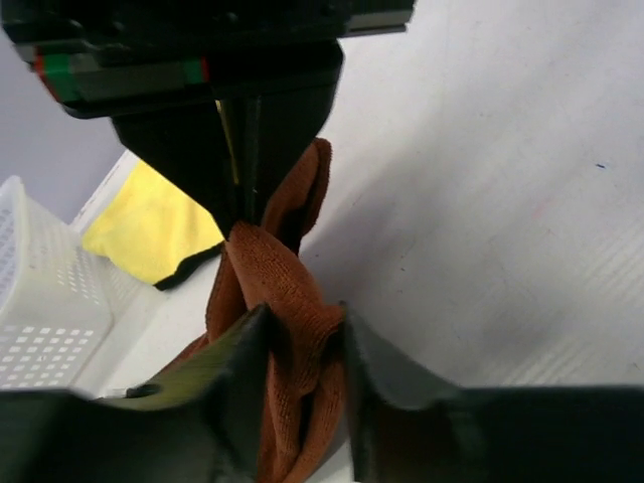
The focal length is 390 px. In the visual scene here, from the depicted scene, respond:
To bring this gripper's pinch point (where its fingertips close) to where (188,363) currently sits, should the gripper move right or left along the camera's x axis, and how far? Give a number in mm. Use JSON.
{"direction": "left", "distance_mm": 24}

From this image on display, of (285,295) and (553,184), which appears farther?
(553,184)

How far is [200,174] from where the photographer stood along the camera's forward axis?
111 millimetres

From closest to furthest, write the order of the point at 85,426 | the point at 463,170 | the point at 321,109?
1. the point at 85,426
2. the point at 321,109
3. the point at 463,170

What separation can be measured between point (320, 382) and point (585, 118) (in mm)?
193

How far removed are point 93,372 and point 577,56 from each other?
47.7 centimetres

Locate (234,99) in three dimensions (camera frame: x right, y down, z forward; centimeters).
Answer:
(-2.3, -3.6, 9.7)

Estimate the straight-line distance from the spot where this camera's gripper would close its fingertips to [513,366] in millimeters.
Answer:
104

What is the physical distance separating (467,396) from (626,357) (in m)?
0.169

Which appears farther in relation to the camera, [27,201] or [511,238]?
[27,201]

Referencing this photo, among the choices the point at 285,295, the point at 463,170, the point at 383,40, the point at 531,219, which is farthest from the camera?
the point at 383,40

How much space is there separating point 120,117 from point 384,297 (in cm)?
17.8

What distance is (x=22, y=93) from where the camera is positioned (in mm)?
494

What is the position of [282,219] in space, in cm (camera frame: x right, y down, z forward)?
(-2.1, -1.1, 17.7)

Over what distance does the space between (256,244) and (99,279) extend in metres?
0.397

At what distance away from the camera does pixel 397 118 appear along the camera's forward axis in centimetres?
28.5

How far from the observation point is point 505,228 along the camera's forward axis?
0.681 feet

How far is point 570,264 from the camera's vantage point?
0.183m

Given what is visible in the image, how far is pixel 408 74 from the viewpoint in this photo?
0.296 meters

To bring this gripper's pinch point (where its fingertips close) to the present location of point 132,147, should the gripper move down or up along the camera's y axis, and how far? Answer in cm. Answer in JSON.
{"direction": "up", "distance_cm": 4.8}

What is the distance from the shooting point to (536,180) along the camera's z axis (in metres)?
0.208

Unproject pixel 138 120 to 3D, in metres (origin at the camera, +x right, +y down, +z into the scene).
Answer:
(-0.043, -0.028, 0.088)

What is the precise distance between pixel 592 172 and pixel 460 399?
206mm

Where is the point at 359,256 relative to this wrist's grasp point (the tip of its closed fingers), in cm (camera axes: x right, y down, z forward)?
(2.8, -1.7, 10.8)

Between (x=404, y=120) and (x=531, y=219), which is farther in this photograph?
(x=404, y=120)

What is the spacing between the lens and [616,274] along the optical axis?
0.560 feet

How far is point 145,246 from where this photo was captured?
0.396 m
